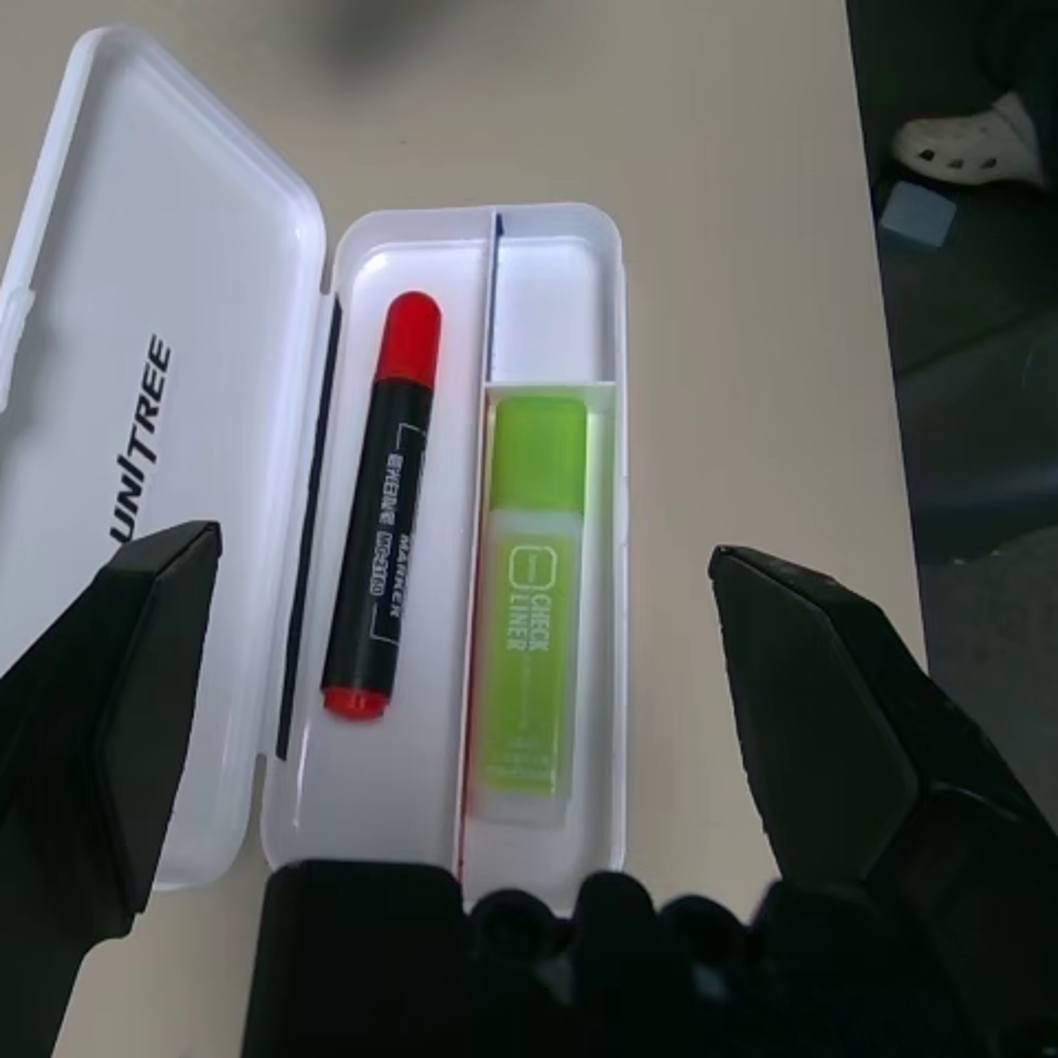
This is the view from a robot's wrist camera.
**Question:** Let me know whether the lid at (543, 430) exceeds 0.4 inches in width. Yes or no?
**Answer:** Yes.

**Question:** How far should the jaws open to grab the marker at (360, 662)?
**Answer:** 0.7 inches.

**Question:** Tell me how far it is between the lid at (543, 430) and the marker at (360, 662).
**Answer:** 3.1 inches.

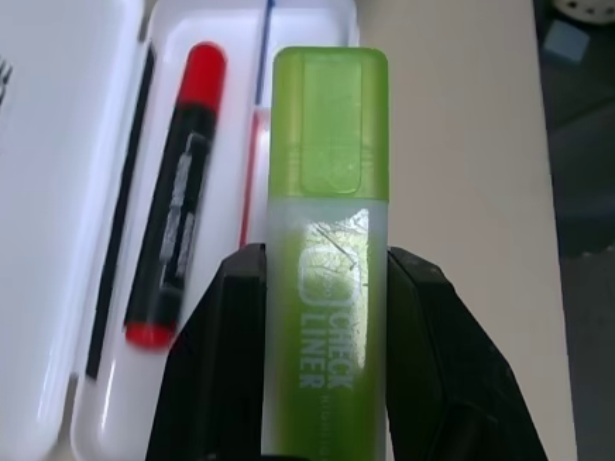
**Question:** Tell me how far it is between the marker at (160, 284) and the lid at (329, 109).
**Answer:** 4.2 inches.

